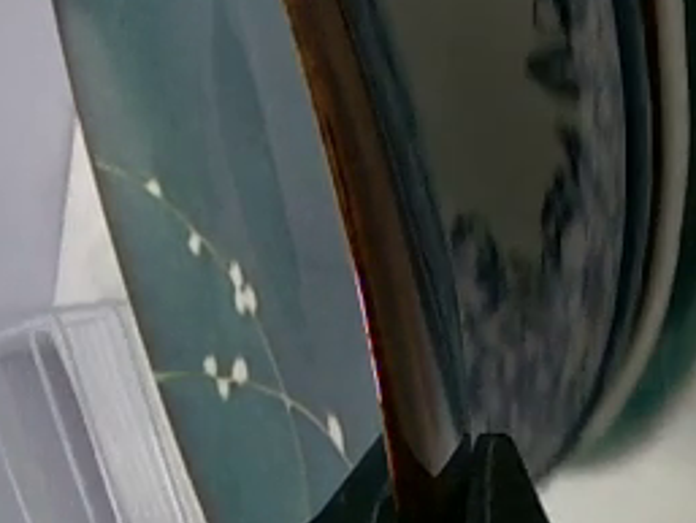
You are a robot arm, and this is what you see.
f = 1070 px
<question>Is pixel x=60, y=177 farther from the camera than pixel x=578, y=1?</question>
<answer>Yes.</answer>
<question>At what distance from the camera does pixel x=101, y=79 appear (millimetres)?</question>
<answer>279 mm.</answer>
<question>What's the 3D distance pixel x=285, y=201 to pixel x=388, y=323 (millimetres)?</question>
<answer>119 mm.</answer>
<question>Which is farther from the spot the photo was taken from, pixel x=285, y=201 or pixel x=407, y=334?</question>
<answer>Pixel x=285, y=201.</answer>
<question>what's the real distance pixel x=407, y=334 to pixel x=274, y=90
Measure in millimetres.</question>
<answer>117 mm.</answer>
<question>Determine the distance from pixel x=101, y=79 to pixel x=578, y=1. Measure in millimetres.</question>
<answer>143 mm.</answer>
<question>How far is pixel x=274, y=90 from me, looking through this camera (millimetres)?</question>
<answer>221 mm.</answer>
